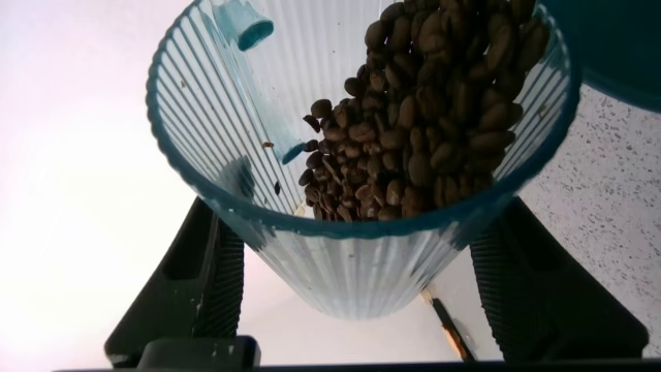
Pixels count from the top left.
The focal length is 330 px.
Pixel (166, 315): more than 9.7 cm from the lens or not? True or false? False
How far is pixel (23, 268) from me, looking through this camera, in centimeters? 62.2 cm
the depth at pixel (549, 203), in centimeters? 28.7 cm
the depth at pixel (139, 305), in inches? 2.9 in
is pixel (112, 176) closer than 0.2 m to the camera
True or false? False
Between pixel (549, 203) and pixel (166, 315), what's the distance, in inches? 12.4 in
